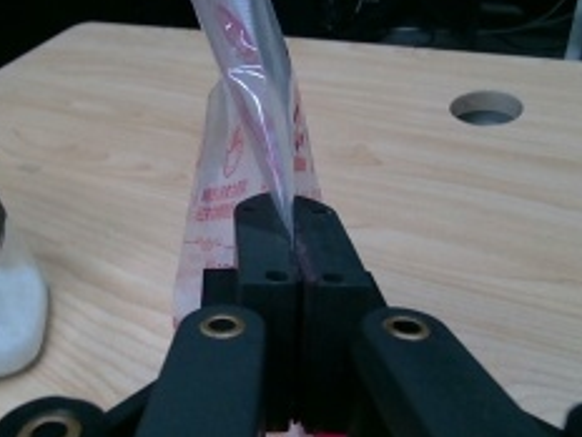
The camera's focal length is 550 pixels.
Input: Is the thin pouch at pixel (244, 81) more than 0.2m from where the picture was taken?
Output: No
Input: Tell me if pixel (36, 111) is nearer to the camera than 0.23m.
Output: No
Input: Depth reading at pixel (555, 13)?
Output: ~1.639m
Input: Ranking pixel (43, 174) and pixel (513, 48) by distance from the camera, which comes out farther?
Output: Pixel (513, 48)
